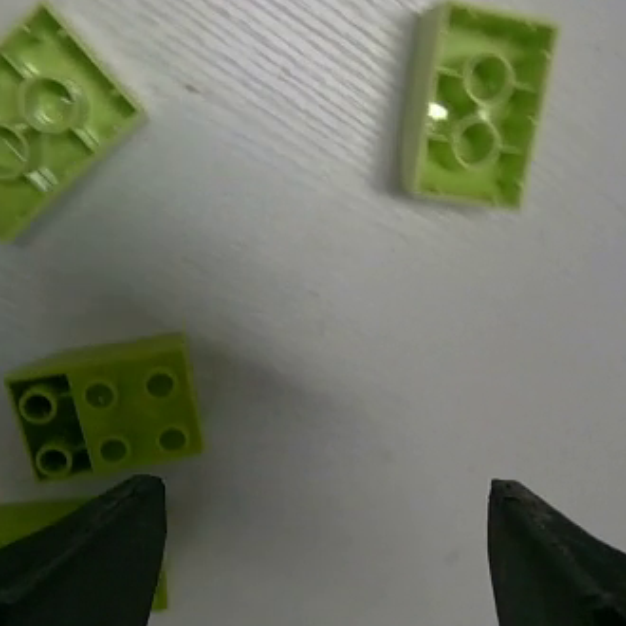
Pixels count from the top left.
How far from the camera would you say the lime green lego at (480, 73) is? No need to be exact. 19cm.
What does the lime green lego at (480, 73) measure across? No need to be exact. 3cm.
